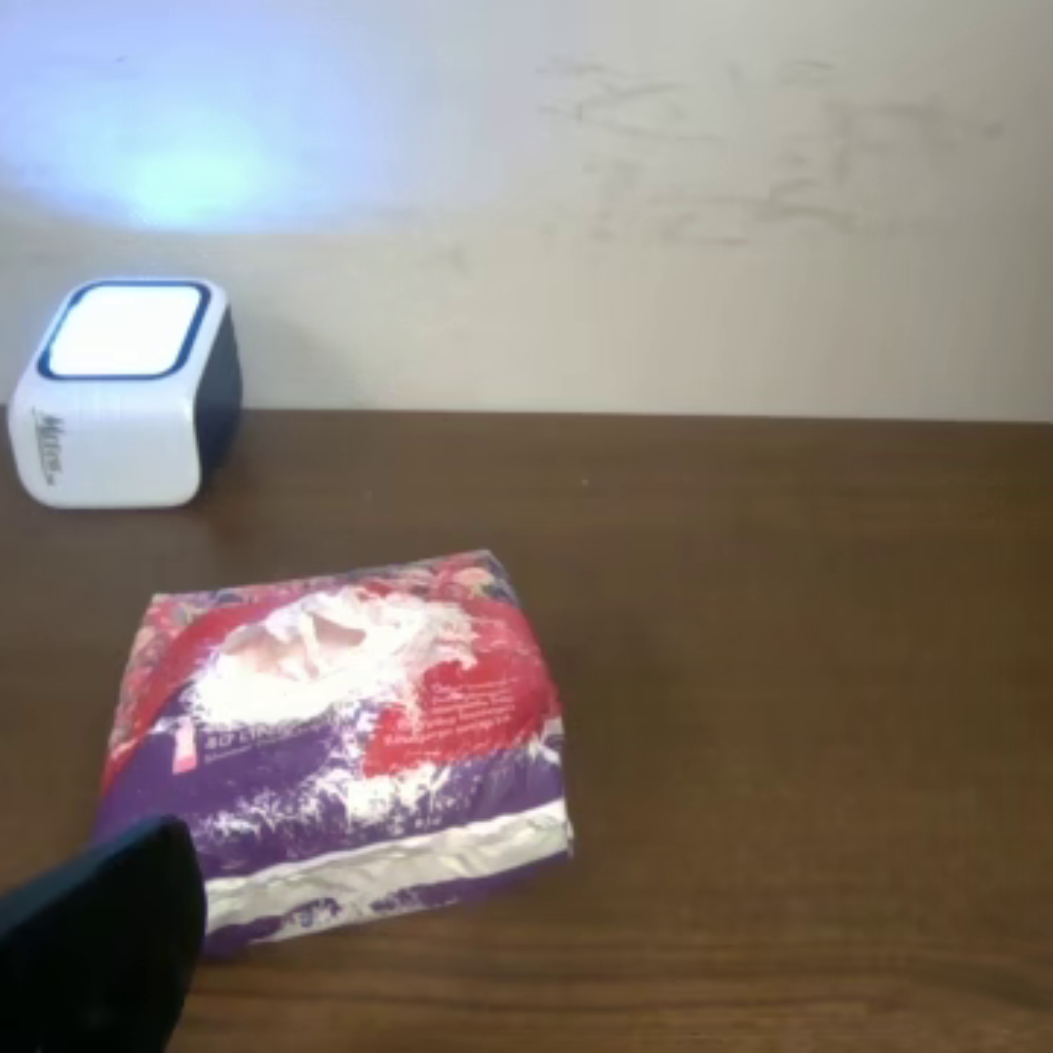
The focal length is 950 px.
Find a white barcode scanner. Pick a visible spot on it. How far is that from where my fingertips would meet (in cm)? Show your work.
Where the fingertips would meet: at (665, 871), depth ≈ 9.5 cm
White barcode scanner: at (127, 396), depth ≈ 47.3 cm
Ahead = object depth − fingertip depth = 47.3 − 9.5 = 37.8 cm
Right of the fingertips ≈ -27.1 cm
Down from the fingertips ≈ -9.8 cm
Distance = √(ahead² + right² + down²) = √(37.8² + (-27.1)² + (-9.8)²) = 47.5 cm
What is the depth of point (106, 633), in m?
0.404
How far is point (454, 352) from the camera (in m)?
0.607
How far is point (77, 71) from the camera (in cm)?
51.6
